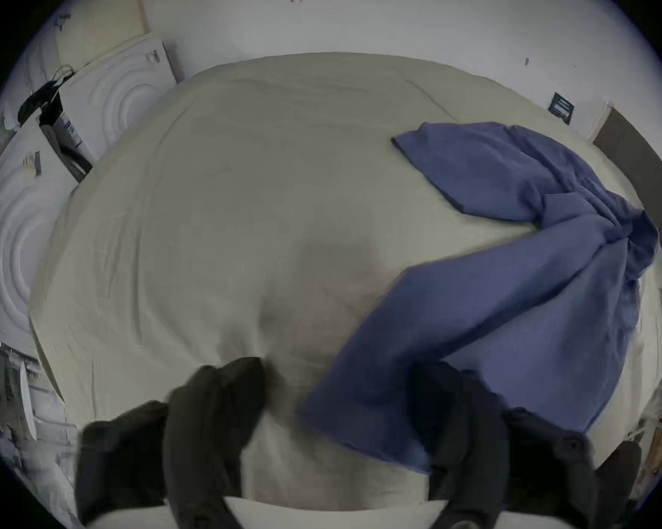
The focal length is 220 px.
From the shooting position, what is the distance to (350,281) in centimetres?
11.1

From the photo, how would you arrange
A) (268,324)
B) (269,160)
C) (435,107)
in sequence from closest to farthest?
(268,324) < (269,160) < (435,107)

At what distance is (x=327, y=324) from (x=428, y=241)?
7.5 cm

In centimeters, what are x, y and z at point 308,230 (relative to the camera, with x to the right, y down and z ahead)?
(-1.3, -2.0, 12.6)

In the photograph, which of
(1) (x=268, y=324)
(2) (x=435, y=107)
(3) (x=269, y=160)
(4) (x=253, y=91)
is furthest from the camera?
(4) (x=253, y=91)

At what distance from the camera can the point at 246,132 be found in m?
0.189

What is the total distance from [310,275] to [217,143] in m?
0.187

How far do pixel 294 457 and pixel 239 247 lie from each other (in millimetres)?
120

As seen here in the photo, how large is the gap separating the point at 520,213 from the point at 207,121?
0.370 m

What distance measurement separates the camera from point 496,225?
0.124 meters

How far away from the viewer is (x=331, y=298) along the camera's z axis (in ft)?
0.353

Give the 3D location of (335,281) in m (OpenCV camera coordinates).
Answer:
(0.002, 0.009, 0.111)

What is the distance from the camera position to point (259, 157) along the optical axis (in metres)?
0.164

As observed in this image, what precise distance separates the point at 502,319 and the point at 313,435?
148 mm

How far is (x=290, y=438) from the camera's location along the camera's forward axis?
7.9cm

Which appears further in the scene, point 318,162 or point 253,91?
point 253,91

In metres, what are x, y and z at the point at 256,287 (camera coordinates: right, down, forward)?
(-0.040, 0.012, 0.112)

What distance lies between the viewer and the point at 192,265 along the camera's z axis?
121 mm

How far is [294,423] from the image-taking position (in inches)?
3.27

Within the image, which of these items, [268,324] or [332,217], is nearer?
[268,324]

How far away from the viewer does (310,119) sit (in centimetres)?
19.1

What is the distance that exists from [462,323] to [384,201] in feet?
0.319

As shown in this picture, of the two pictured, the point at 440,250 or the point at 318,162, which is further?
the point at 318,162
